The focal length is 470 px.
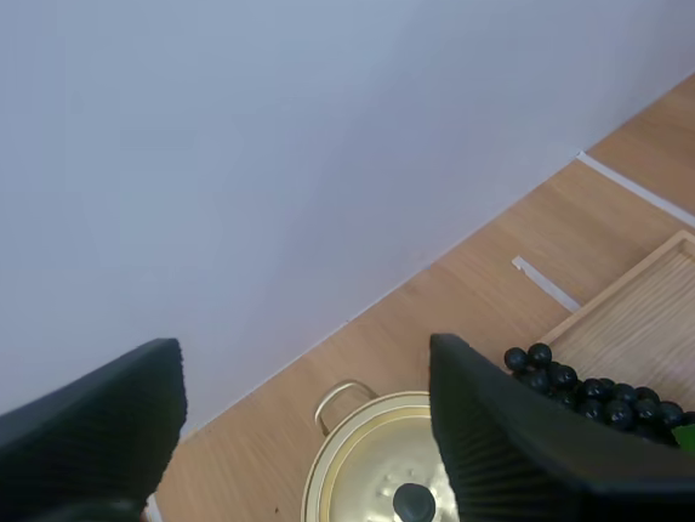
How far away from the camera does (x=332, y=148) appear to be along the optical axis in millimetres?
353

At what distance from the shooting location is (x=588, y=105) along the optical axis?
51.1 centimetres

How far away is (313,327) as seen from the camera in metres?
0.49

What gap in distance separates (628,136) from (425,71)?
359 millimetres

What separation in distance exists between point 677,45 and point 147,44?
59.3 cm

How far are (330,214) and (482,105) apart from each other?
0.551 ft

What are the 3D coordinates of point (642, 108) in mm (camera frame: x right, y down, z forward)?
(377, -195, 583)

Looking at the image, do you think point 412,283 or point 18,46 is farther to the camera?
point 412,283

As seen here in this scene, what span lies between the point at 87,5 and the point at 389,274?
1.191ft

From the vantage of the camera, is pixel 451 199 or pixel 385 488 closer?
pixel 385 488

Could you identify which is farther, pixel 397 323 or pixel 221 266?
pixel 397 323

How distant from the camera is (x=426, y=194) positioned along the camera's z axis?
454 mm

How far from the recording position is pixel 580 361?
0.42 m

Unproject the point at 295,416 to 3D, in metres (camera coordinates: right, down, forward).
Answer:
(-0.052, 0.157, 0.480)

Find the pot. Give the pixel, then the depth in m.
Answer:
(365, 480), 0.361 m

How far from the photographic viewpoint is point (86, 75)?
233 mm

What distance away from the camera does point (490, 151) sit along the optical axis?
46.5 centimetres

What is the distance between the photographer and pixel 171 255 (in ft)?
1.10
